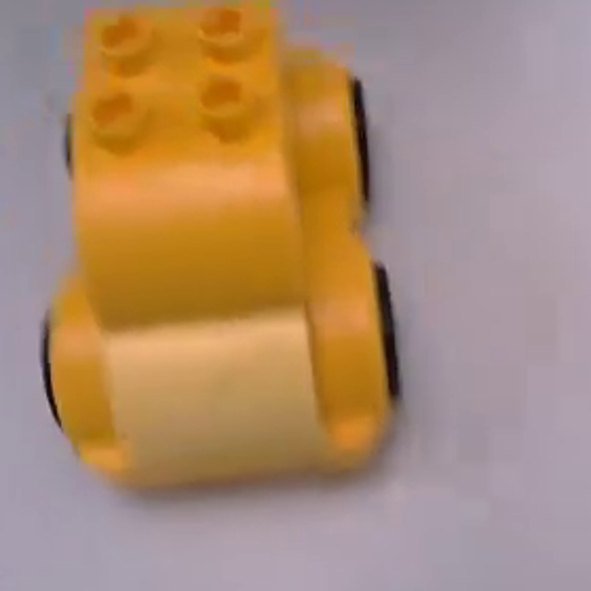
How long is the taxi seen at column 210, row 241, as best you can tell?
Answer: close to 3.4in
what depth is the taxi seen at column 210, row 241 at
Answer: That's 5.0in.
